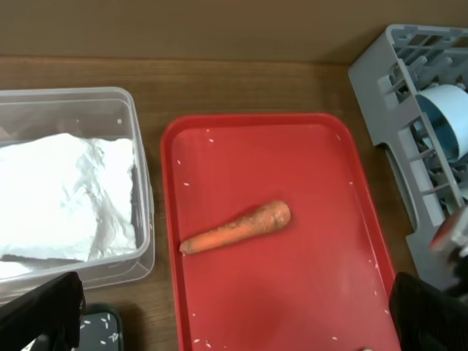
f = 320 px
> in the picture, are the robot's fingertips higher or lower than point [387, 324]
higher
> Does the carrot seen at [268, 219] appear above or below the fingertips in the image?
above
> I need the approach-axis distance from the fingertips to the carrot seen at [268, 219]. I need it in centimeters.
around 26.2cm
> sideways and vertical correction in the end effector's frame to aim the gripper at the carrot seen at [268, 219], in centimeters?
3.6cm to the right, 15.1cm down
